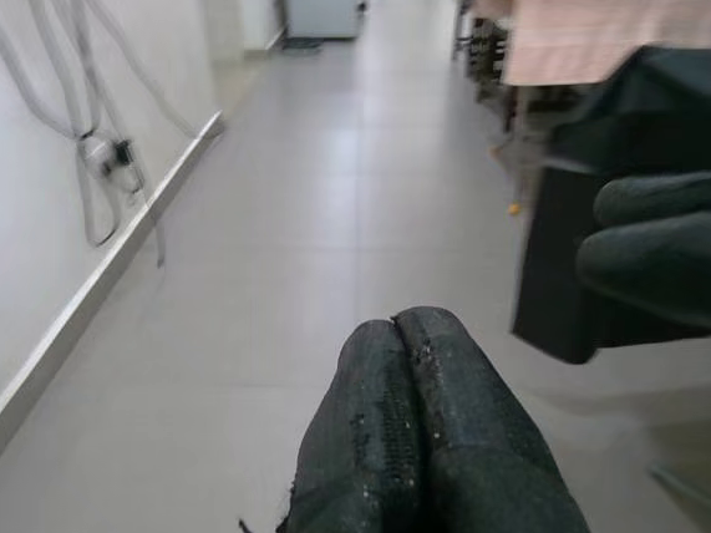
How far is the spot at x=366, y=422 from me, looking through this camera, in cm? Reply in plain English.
Looking through the camera, the spot at x=366, y=422 is about 6.4 centimetres away.
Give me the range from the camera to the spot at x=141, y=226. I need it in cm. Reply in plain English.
From where the picture was taken, the spot at x=141, y=226 is about 143.9 centimetres away.
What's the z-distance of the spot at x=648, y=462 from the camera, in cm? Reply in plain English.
From where the picture was taken, the spot at x=648, y=462 is about 86.2 centimetres away.
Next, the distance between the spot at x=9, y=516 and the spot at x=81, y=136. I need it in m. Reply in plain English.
The distance of the spot at x=9, y=516 from the spot at x=81, y=136 is about 0.777 metres.
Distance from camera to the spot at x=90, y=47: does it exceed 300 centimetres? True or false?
False.
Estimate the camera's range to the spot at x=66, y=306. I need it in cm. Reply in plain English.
The spot at x=66, y=306 appears at a camera distance of 113.2 centimetres.
